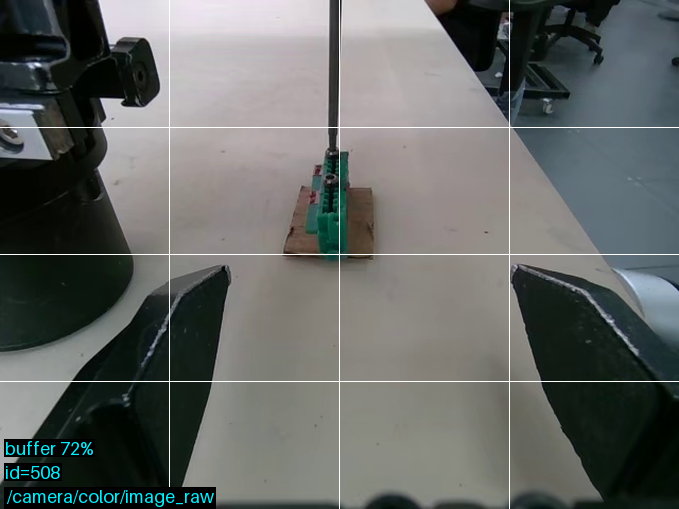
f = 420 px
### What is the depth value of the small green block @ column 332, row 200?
Around 12.9 centimetres.

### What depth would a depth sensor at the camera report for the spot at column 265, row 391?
Its depth is about 9.5 centimetres.

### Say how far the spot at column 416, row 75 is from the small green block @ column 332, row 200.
Close to 17.0 centimetres.

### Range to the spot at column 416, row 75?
Roughly 26.1 centimetres from the viewpoint.

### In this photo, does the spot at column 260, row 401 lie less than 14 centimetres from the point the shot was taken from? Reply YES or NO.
YES

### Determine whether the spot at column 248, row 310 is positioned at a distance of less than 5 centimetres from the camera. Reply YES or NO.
NO

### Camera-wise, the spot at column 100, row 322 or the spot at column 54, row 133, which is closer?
The spot at column 54, row 133, I think.

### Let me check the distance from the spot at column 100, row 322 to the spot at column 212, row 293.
About 4.5 centimetres apart.

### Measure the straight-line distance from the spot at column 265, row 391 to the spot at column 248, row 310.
I get 2.6 centimetres.

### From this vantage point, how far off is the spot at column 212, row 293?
8.9 centimetres.

